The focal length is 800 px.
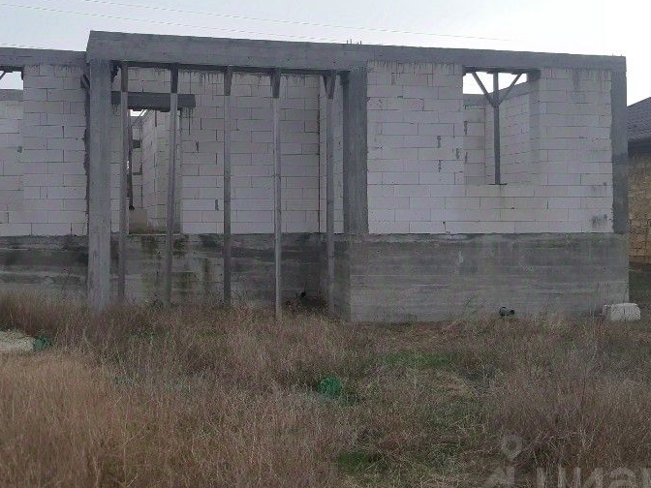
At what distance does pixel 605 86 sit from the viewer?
11340 mm

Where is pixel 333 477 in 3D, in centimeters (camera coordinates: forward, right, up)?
(429, 4, -123)

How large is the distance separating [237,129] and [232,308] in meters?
2.50

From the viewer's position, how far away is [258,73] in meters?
10.6

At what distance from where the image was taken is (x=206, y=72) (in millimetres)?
10678

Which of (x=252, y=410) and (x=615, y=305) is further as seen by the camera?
(x=615, y=305)

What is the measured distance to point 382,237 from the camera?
414 inches

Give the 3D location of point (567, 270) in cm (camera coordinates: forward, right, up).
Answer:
(1127, 331, -36)

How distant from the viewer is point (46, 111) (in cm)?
1013

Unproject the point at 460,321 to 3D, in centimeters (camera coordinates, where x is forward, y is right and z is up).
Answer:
(1045, 172, -99)

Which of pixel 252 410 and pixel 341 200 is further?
pixel 341 200

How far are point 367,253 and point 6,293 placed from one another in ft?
15.2

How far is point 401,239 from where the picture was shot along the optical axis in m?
10.6

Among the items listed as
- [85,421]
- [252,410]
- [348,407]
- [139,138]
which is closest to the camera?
[85,421]

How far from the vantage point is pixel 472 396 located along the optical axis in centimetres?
643

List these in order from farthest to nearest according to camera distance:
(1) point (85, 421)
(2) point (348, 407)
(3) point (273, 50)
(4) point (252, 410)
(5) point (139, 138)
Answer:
(5) point (139, 138) > (3) point (273, 50) > (2) point (348, 407) > (4) point (252, 410) > (1) point (85, 421)

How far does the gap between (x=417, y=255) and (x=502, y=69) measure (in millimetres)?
2814

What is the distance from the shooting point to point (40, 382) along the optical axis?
5.02 m

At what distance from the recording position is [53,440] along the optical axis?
392cm

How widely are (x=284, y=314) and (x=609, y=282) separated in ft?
15.1

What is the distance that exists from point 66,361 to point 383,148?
5.74 meters

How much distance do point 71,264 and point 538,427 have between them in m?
7.04

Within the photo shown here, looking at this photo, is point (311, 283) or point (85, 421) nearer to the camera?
point (85, 421)
